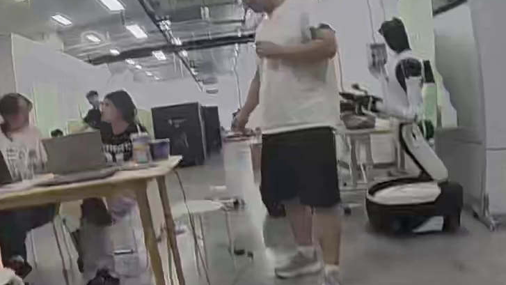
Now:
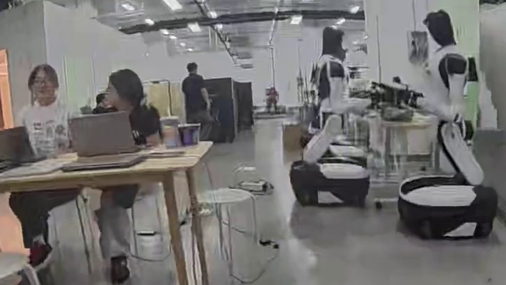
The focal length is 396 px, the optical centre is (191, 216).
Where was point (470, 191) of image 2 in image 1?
[435, 186]
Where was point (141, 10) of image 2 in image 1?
[106, 41]
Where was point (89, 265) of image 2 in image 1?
[67, 284]
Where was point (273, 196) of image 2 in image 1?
[244, 211]
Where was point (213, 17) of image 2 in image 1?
[177, 44]
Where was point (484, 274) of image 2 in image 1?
[456, 264]
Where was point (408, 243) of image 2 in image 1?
[378, 242]
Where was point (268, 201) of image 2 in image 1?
[239, 216]
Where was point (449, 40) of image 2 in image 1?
[404, 46]
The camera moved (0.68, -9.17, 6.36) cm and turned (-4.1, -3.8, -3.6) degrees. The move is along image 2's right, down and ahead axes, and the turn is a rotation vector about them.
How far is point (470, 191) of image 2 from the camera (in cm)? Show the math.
Same point in image 1: (435, 186)
Lens distortion: too large to triangulate
Depth by eye ≈ 224.6 cm
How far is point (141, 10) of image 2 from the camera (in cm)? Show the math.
Same point in image 1: (106, 41)
Lens distortion: too large to triangulate
Depth by eye ≈ 766.1 cm
